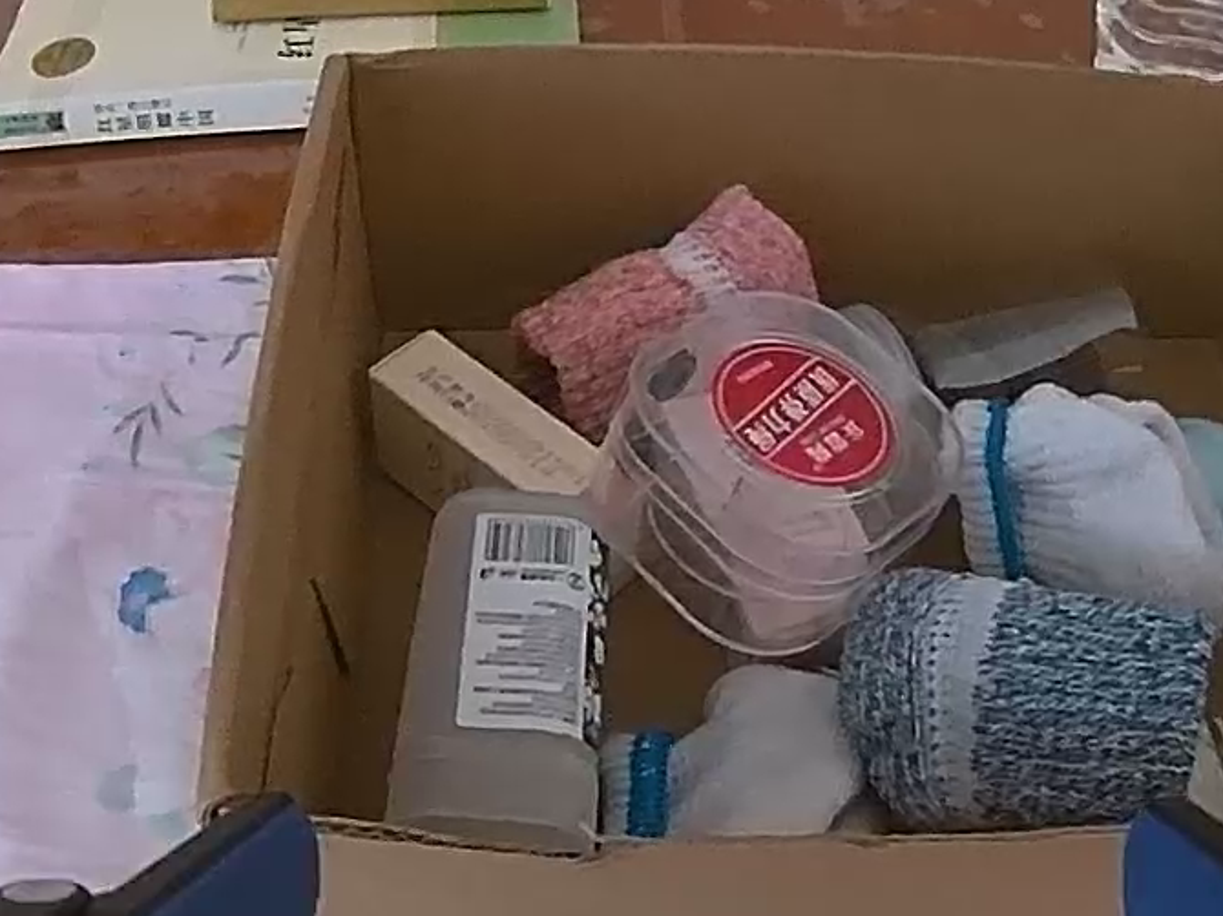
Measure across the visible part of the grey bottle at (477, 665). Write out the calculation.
Real size ≈ 3.9 cm
Edge pixels: (408, 658), (593, 679)
Size in the image = √((593 − 408)² + (679 − 658)²) = 186 px
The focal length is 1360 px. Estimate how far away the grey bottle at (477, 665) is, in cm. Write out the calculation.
Distance = focal length × real size / size in the image = 1360 × 3.9 / 186 = 28.5 cm
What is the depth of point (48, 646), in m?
0.33
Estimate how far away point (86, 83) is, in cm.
45.4
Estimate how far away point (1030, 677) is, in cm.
26.9
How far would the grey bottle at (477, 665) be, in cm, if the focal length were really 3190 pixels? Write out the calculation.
Distance = focal length × real size / size in the image = 3190 × 3.9 / 186 = 66.9 cm
